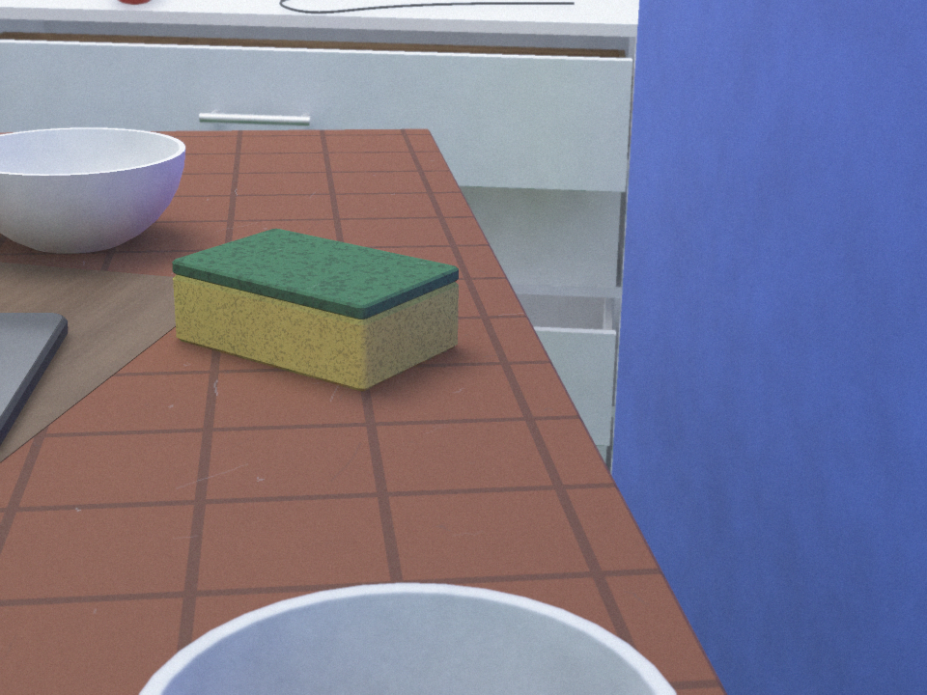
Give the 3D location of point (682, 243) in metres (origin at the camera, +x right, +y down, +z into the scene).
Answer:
(0.149, -0.071, 0.956)

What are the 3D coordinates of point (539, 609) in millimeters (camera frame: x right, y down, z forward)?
(13, 45, 240)

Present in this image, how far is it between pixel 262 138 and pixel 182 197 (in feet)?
0.586

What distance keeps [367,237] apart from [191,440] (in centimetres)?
27.9

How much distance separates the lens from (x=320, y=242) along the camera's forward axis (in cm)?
62.1

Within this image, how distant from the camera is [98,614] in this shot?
1.289 feet

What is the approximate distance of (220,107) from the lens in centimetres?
154.4

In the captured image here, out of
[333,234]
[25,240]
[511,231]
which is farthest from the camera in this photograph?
[511,231]

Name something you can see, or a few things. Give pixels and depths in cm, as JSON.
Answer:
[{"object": "sponge", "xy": [317, 306], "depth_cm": 55.1}]

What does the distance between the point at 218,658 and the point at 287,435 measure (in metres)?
0.283

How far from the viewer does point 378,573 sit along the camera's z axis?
417 mm

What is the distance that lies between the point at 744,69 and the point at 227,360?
1.275 feet

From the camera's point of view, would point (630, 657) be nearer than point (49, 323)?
Yes

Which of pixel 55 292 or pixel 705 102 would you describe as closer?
pixel 55 292

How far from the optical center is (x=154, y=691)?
21.5 cm

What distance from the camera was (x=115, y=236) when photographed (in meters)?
0.716

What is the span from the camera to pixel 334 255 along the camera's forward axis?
603 mm

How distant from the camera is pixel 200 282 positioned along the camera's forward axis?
1.925 ft
